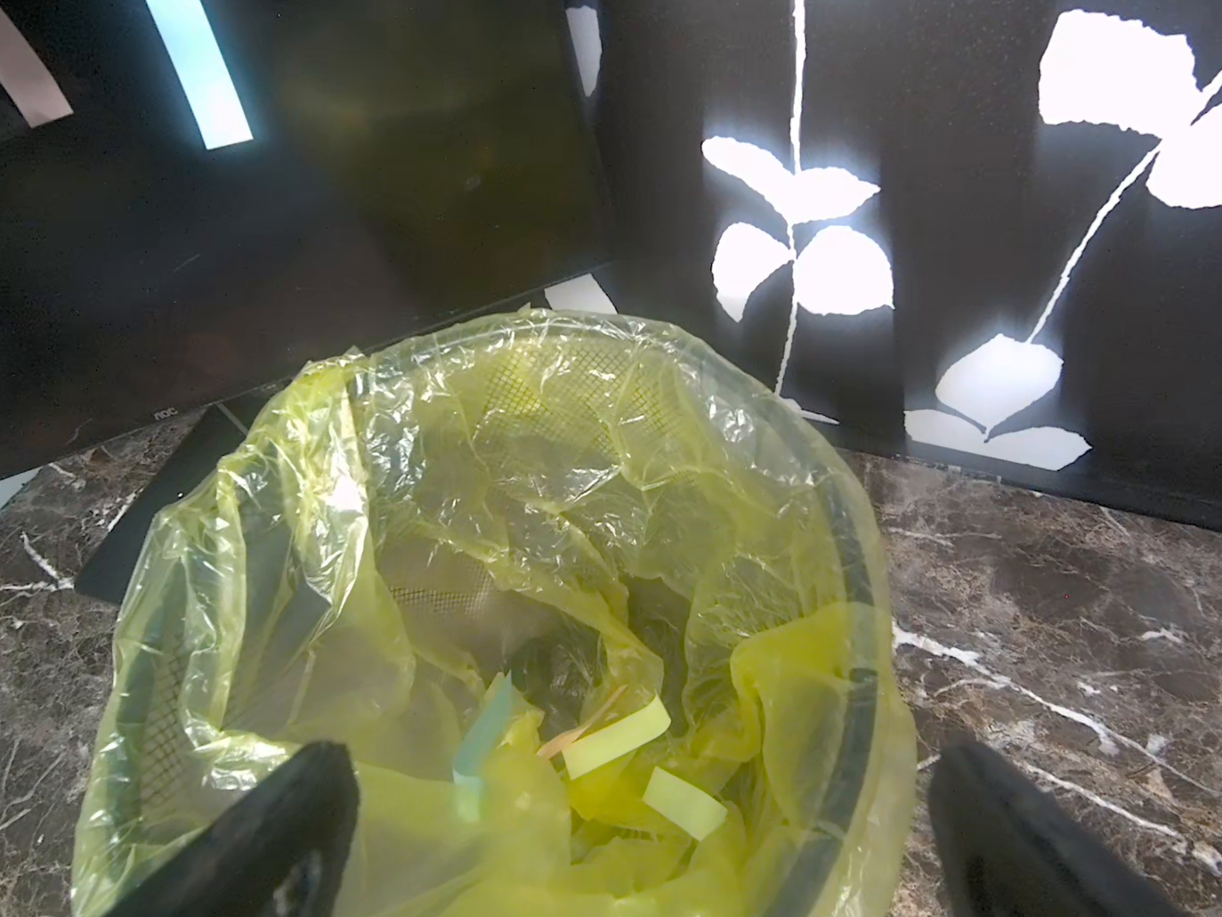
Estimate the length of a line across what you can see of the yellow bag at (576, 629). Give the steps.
Real size: about 24.2 cm
Opposite edges: (117, 629), (890, 629)
Apparent size = 890 - 117 = 773 px
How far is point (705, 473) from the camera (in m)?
0.27
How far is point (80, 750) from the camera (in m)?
0.45
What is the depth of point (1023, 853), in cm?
7.1
